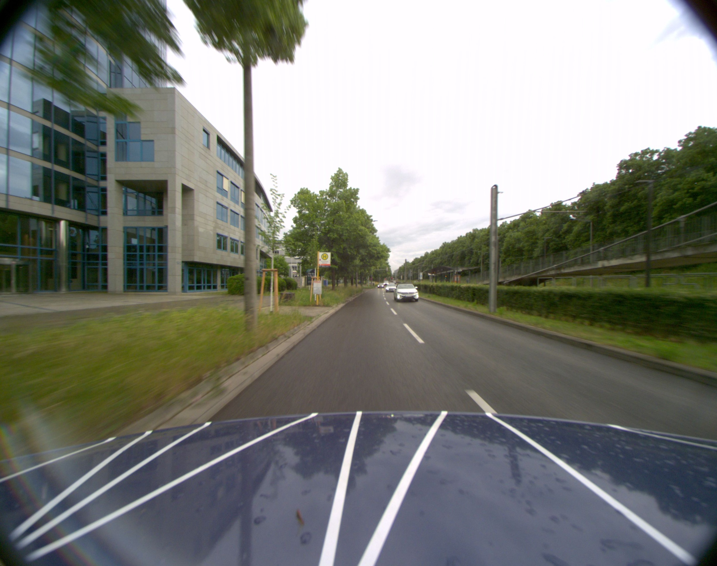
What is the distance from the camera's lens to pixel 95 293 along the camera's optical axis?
23.2 meters

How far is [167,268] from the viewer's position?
25.4 metres

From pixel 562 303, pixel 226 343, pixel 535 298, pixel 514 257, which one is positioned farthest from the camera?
pixel 514 257

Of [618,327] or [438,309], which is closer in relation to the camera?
[618,327]

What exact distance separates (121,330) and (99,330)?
2.65 feet

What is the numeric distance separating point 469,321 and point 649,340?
5042 mm

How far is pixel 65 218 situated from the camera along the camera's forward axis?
2255 centimetres

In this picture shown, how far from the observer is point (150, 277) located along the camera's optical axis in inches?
1026

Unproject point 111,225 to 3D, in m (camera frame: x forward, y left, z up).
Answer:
(22.54, 22.27, 5.41)

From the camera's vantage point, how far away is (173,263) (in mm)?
22359

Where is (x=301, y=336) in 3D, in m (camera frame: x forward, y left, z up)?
(7.68, 1.78, -1.55)

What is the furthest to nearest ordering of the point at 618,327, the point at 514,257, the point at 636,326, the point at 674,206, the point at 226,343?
the point at 514,257, the point at 674,206, the point at 618,327, the point at 636,326, the point at 226,343

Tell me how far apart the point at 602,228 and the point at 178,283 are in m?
58.9

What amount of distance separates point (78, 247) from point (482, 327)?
36.9 metres

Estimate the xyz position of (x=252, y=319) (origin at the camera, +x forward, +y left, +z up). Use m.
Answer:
(5.85, 2.49, -0.78)

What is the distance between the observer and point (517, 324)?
8.86m

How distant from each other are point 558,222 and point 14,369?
210ft

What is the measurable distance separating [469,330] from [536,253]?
6048 cm

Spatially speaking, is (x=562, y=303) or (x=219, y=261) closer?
(x=562, y=303)

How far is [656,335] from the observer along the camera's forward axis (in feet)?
20.2

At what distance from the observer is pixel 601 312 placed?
755cm

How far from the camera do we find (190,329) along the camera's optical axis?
496 cm

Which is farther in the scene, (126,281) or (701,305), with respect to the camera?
(126,281)
